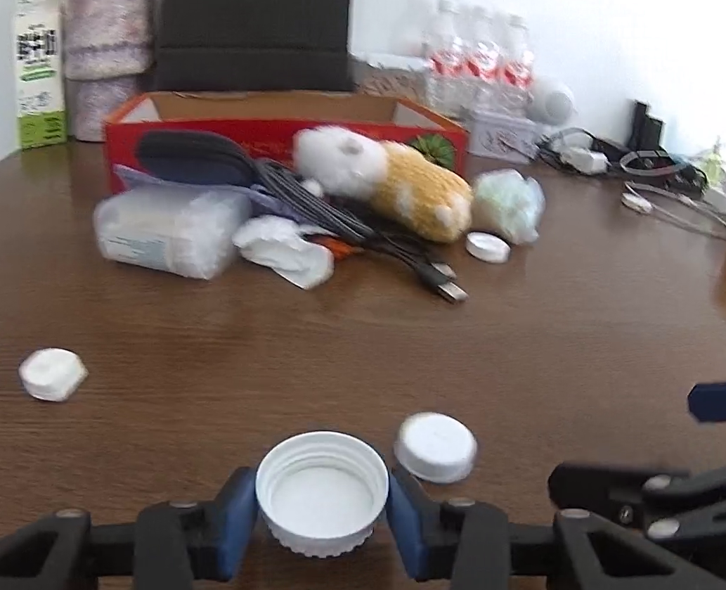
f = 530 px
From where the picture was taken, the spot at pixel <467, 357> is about 26.7 centimeters away.
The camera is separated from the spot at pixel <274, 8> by 61.4 centimeters.
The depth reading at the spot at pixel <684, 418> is 24.1 centimeters.
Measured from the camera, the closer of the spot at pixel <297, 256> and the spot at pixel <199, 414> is the spot at pixel <199, 414>.
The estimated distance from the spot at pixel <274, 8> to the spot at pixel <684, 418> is 64.6 centimeters.
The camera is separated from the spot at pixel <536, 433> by 22.1 centimeters.
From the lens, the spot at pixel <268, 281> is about 31.4 centimeters away.
